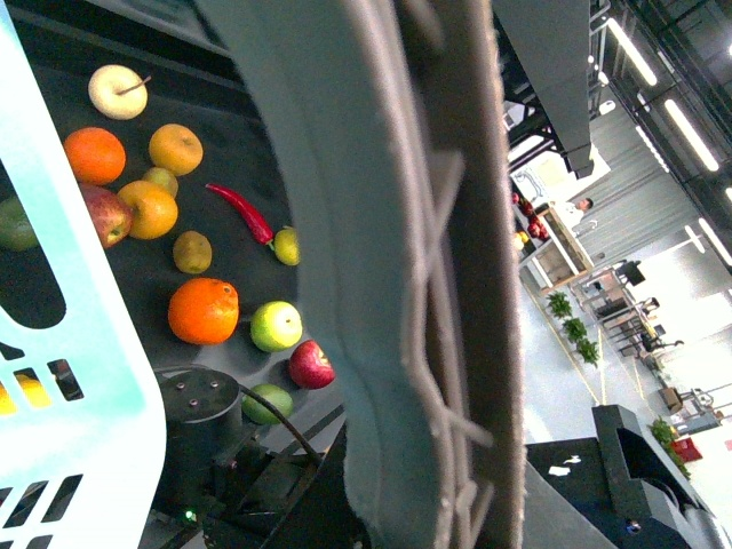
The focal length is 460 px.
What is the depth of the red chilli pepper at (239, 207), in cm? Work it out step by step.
True size ~ 13.8 cm
Edge pixels: (218, 184), (271, 241)
Size in the image = sqrt((271 - 218)**2 + (241 - 184)**2) = 78 px
Distance = focal length * true size / size in the image = 460 * 13.8 / 78 = 81.4 cm
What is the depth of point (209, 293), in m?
0.600
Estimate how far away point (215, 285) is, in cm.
61.0
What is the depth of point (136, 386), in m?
0.207
